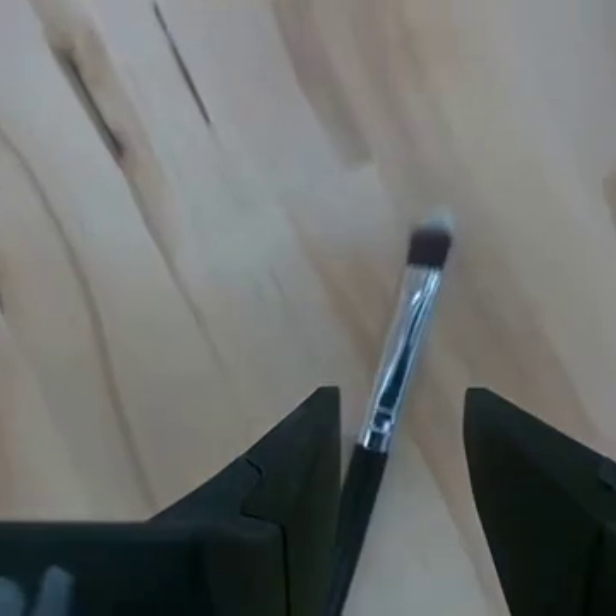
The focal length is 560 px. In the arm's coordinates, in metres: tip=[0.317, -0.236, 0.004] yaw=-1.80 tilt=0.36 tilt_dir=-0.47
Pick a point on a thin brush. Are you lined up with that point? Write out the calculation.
Thin brush: at (397, 349)
Spot straight below the gripper: (391, 392)
Gap right in the picture: about 0.002 m
Gap up in the picture: about 0.010 m
Picture right, in the arm's axes = (cos(yaw), sin(yaw)) = (cos(-1.80), sin(-1.80)) = (-0.227, -0.974)
Picture up, in the arm's axes = (-sin(yaw), cos(yaw)) = (0.974, -0.227)
Move = gap right * picture right + gap up * picture up = 0.002 * (-0.227, -0.974) + 0.010 * (0.974, -0.227) = (0.009, -0.004) m
Goal = tip + move = (0.317, -0.236) + (0.009, -0.004) = (0.326, -0.240) m
Distance to move = sqrt(0.009^2 + (-0.004)^2) = 0.010 m
Lined up (within 0.02 m)? 0.010 < 0.02, so yes
